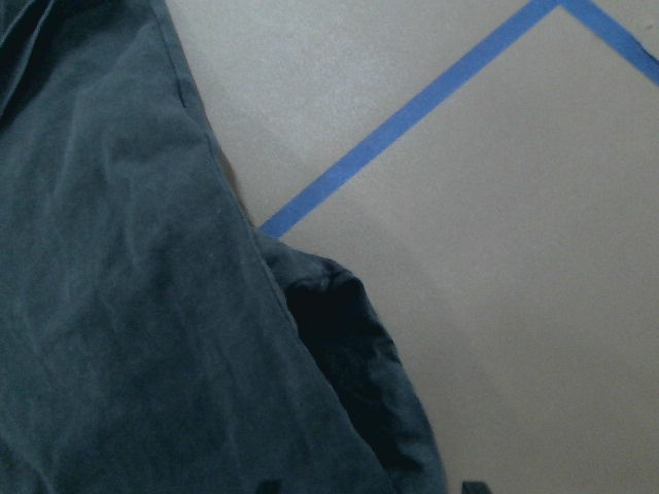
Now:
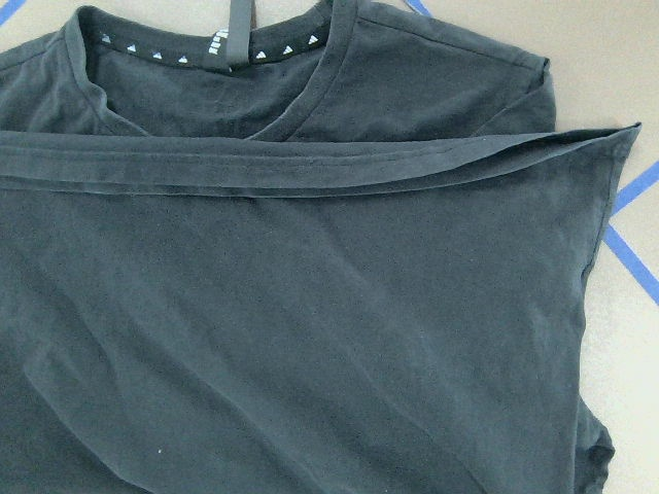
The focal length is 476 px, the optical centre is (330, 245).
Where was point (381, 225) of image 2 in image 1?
out of view
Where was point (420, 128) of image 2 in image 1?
out of view
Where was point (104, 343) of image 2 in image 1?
out of view
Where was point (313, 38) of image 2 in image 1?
out of view
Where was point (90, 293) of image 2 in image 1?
out of view
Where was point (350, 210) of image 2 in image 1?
out of view
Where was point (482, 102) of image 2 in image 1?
out of view
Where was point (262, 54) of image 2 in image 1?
out of view
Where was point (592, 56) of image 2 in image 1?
out of view
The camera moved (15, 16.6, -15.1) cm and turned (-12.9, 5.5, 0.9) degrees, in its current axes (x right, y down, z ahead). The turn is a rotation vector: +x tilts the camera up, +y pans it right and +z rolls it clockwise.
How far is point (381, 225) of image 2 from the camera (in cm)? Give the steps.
Match in image 1: out of view, so can't triangulate
Estimated depth ≈ 32.5 cm
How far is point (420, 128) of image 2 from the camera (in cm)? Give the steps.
Match in image 1: out of view, so can't triangulate
Estimated depth ≈ 32.7 cm
